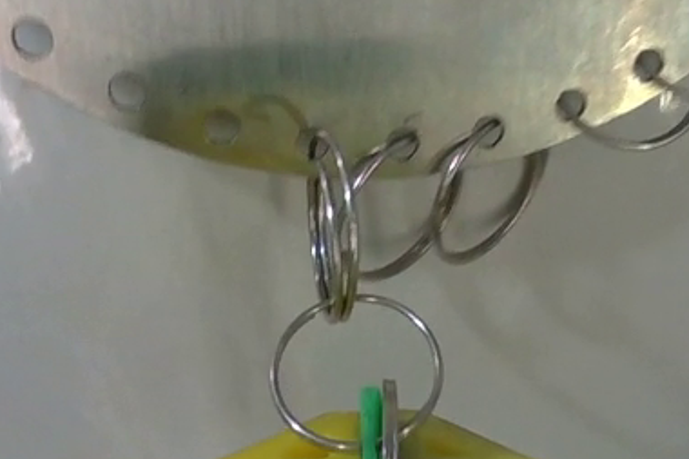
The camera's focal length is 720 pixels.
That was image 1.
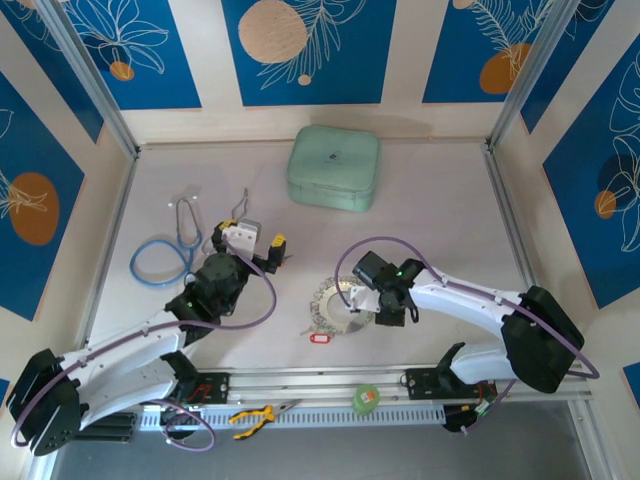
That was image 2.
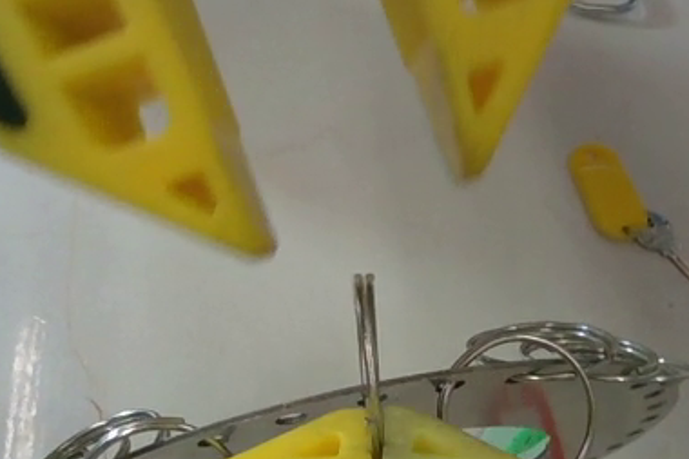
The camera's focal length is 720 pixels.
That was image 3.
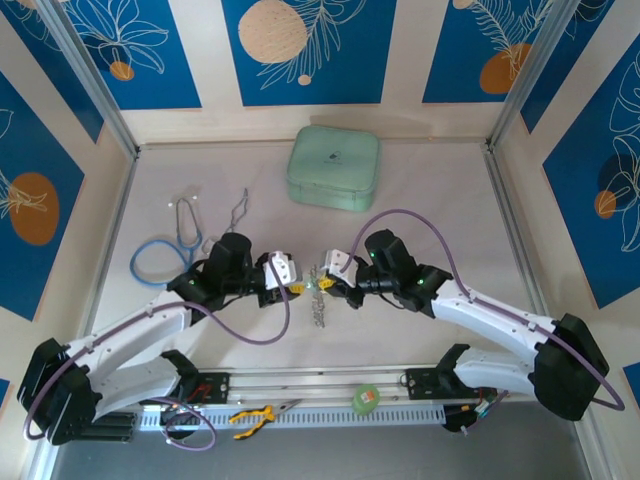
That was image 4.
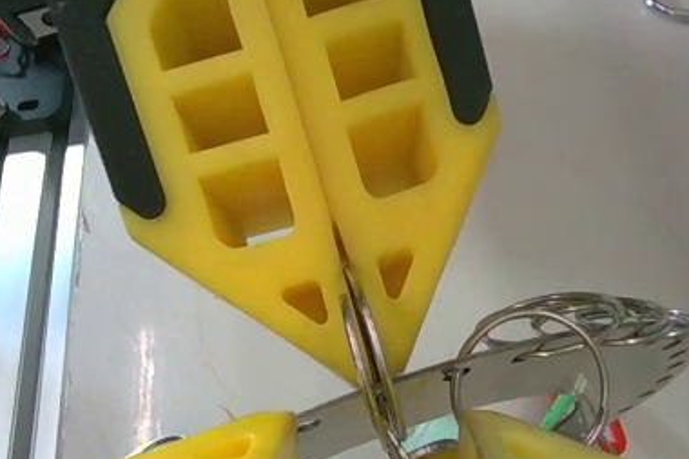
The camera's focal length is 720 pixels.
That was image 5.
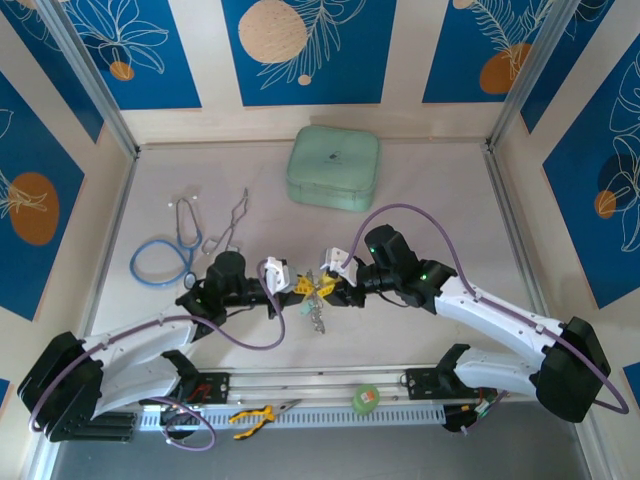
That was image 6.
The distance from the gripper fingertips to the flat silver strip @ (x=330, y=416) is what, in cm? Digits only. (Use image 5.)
1.7
